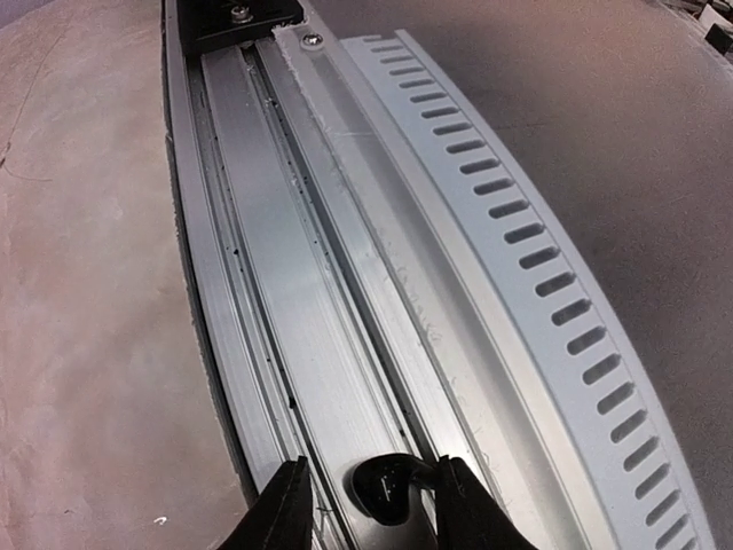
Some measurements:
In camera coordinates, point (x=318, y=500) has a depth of 4 inches.
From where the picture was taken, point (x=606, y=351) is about 5 inches away.
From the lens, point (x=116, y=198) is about 5 inches away.
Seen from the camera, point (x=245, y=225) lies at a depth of 5 inches.
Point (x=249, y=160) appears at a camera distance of 6 inches.
